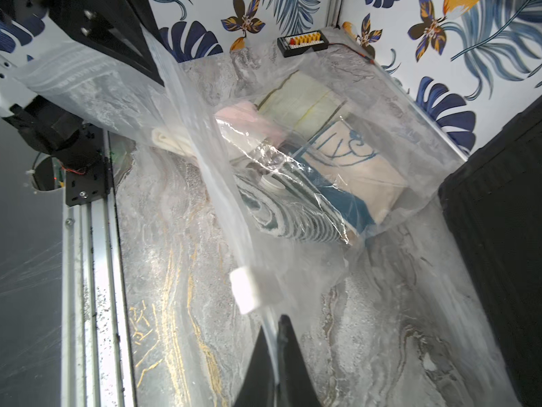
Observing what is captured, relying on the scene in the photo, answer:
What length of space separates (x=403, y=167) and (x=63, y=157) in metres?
0.678

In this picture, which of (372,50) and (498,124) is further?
(372,50)

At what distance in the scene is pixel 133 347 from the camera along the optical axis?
344 millimetres

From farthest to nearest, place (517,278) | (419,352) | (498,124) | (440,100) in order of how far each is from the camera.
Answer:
(440,100) → (498,124) → (419,352) → (517,278)

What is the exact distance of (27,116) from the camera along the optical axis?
1.161 feet

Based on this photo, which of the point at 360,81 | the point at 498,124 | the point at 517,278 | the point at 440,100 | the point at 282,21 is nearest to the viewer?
the point at 517,278

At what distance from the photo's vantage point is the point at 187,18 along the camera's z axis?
24.66 inches

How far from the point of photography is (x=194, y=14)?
625 mm

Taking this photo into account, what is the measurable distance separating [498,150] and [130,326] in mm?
585

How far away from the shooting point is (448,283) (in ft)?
1.260

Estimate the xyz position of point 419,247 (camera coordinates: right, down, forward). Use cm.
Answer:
(27.6, 7.5, 41.1)

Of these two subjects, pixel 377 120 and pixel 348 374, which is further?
pixel 377 120

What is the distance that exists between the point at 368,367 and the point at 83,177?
1.934 ft

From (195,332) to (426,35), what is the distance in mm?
746

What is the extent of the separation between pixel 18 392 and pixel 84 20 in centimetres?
43.8

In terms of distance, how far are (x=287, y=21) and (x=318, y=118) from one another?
41.4 centimetres

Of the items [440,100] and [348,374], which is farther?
[440,100]

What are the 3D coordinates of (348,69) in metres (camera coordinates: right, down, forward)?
(0.225, -0.360, 0.642)

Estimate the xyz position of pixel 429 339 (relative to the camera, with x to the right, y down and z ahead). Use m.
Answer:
(0.248, 0.198, 0.348)

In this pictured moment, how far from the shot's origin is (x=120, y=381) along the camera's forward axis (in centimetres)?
32.6

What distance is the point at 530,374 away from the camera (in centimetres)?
28.2

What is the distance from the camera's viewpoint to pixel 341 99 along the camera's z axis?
57.8 centimetres

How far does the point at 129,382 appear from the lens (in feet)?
1.070
